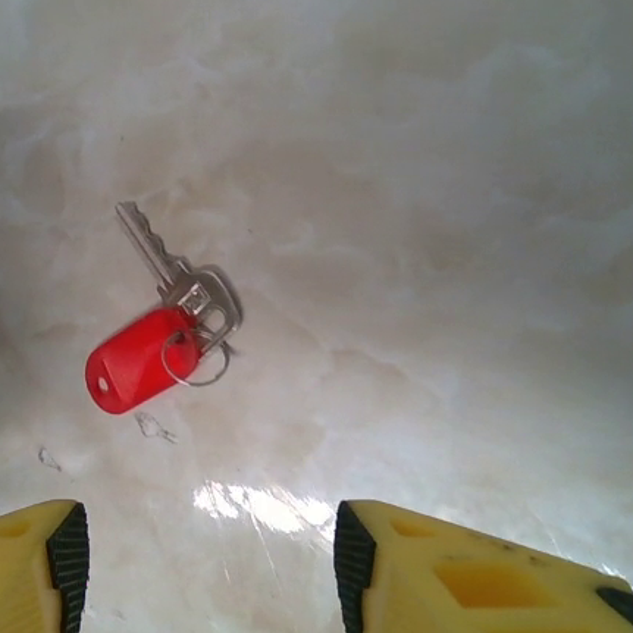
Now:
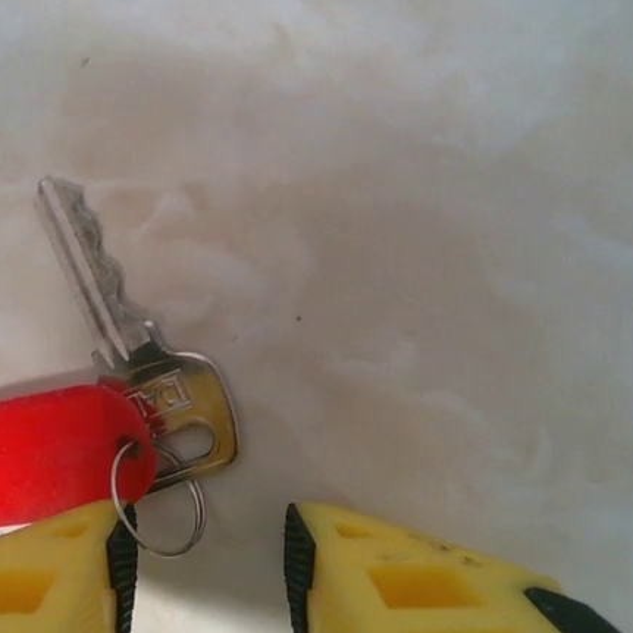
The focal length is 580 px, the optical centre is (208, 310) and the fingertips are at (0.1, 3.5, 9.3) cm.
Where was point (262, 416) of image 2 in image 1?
[249, 293]
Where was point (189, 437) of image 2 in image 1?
[213, 318]
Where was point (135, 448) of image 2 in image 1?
[187, 337]
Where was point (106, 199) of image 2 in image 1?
[146, 203]
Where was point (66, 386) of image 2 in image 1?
[150, 312]
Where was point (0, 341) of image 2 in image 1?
[117, 299]
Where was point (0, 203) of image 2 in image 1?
[102, 225]
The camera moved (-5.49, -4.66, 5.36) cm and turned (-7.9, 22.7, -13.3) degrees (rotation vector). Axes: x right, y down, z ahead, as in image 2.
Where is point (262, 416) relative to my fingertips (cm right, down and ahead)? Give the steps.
In image 1: (249, 293)
Lens distortion: small
Corrected for the turn = (249, 293) rotated by (7.9, -22.7, 13.3) degrees = (26, 191)
Parallax in x = 26 − 262 = -236 px
Pixels from centre = 26 − 208 = -182 px
Depth = (focal length × move right − pixels from centre × move ahead) ÷ parallax = (580 × (-5.49) − (-182) × 5.36) ÷ (-236) = (-3184.2 − (-975.52)) ÷ (-236) = -2208.68 ÷ (-236) = 9.4 cm
Right of the camera = (x − centre x) × depth ÷ focal length = (262 − 208) × 9.4 ÷ 580 = 0.9 cm
Down from the camera = (y − centre y) × depth ÷ focal length = (416 − 310) × 9.4 ÷ 580 = 1.7 cm
From the fingertips = (right, down, depth) − fingertips = (0.9, 1.7, 9.4) − (0.1, 3.5, 9.3) = (0.8, -1.8, 0.1) cm
Is that point where the fingertips would close? maybe
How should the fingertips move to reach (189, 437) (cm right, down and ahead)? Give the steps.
In image 1: (213, 318)
Lens distortion: small
Corrected for the turn = (213, 318) rotated by (7.9, -22.7, 13.3) degrees = (-20, 207)
Parallax in y = 207 − 437 = -230 px
Pixels from centre = 207 − 310 = -103 px
Depth = (focal length × move down − pixels from centre × move ahead) ÷ parallax = (580 × (-4.66) − (-103) × 5.36) ÷ (-230) = (-2702.8 − (-552.08)) ÷ (-230) = -2150.72 ÷ (-230) = 9.4 cm
Right of the camera = (x − centre x) × depth ÷ focal length = (189 − 208) × 9.4 ÷ 580 = -0.3 cm
Down from the camera = (y − centre y) × depth ÷ focal length = (437 − 310) × 9.4 ÷ 580 = 2.1 cm
From the fingertips = (right, down, depth) − fingertips = (-0.3, 2.1, 9.4) − (0.1, 3.5, 9.3) = (-0.4, -1.4, 0.1) cm
Is that point where the fingertips would close? maybe
